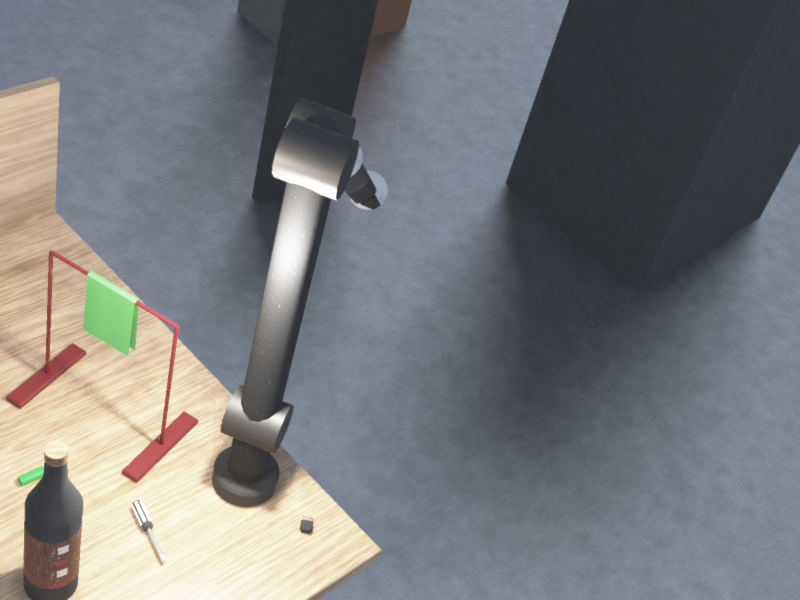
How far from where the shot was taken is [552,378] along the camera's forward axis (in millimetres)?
3247

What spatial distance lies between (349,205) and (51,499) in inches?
81.83

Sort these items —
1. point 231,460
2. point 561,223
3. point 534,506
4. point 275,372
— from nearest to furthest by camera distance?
point 275,372 → point 231,460 → point 534,506 → point 561,223

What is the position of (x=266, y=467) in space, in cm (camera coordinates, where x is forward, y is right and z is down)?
(193.3, -21.0, 26.3)

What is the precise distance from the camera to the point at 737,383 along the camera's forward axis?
339.1 centimetres

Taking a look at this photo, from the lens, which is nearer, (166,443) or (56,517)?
(56,517)

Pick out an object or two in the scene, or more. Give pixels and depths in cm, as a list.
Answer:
- plug (31, 476): 187.4 cm

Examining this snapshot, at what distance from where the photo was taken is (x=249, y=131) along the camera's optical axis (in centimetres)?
374.0

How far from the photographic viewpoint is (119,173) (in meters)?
3.468

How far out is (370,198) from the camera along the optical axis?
78.45 inches

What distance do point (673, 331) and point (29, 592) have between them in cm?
220.9

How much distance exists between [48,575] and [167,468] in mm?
309

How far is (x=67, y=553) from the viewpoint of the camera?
167.2 cm

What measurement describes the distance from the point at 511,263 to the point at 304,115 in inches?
71.03

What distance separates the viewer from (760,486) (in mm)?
3127

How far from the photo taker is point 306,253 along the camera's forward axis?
1622 millimetres

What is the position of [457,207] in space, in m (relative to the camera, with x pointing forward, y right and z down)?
(3.691, 0.172, -0.277)

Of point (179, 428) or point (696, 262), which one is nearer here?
point (179, 428)
